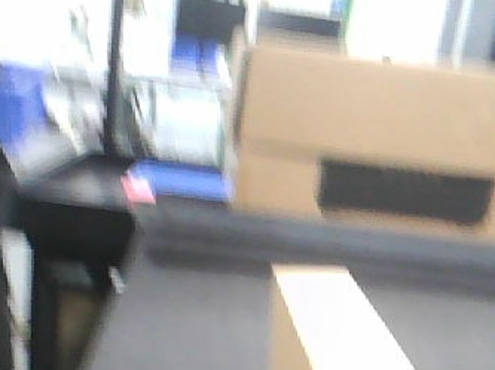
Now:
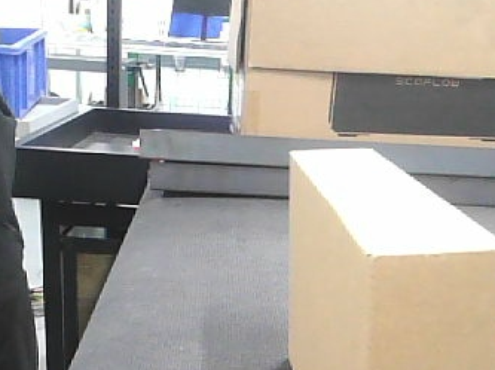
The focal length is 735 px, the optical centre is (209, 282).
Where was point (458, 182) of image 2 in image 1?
[434, 271]
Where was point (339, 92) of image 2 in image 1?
[327, 176]
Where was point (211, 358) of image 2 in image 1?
out of view
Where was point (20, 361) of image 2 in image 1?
out of view
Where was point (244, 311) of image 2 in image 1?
out of view
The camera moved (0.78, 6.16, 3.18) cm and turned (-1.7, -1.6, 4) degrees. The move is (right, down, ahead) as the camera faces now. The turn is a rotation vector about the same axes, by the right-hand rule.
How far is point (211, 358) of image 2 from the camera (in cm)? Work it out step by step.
In image 1: out of view, so can't triangulate
Depth ≈ 53.0 cm
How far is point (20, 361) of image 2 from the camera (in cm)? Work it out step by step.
In image 1: out of view, so can't triangulate
Depth ≈ 93.2 cm
